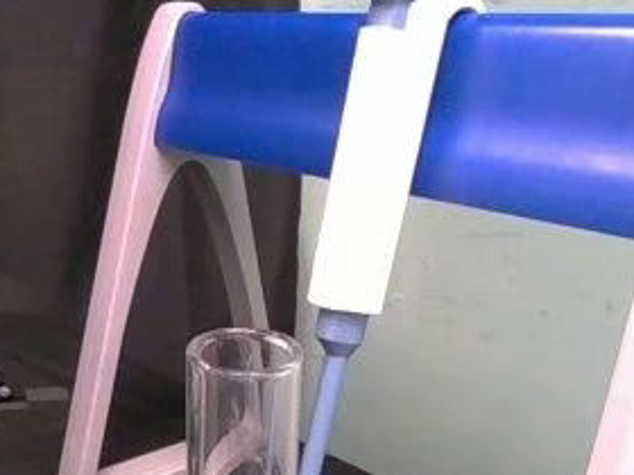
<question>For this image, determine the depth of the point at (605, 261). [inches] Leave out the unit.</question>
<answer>29.5</answer>
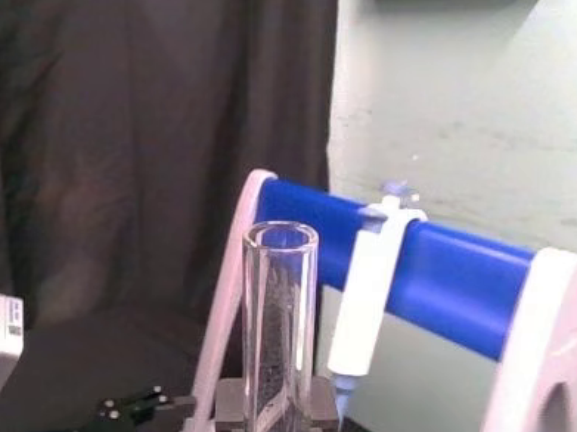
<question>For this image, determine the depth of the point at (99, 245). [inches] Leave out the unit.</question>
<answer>32.5</answer>
